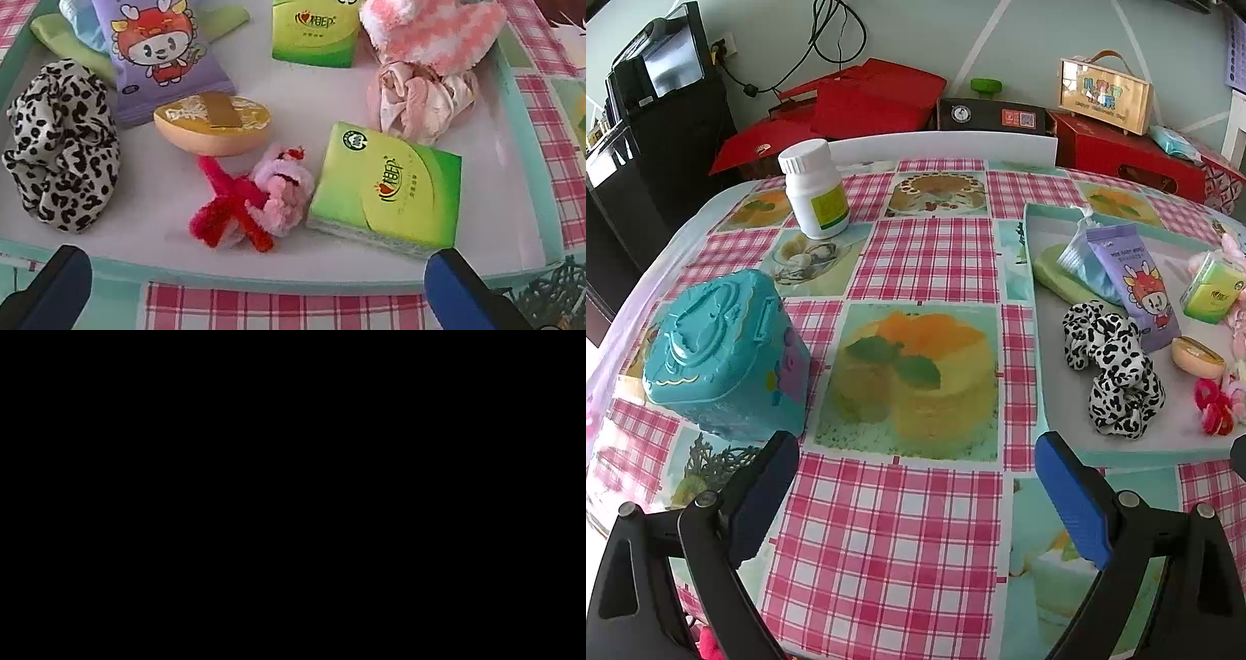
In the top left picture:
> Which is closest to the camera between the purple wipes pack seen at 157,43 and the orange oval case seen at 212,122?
Should be the orange oval case.
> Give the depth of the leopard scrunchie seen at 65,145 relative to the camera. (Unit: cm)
16.8 cm from the camera.
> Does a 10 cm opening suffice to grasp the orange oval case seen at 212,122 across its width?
Yes
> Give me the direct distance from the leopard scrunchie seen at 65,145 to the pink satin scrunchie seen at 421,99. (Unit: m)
I get 0.169 m.
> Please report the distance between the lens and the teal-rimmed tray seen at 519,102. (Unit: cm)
Approximately 18.1 cm.
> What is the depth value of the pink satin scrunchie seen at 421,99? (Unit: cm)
Its depth is about 18.3 cm.
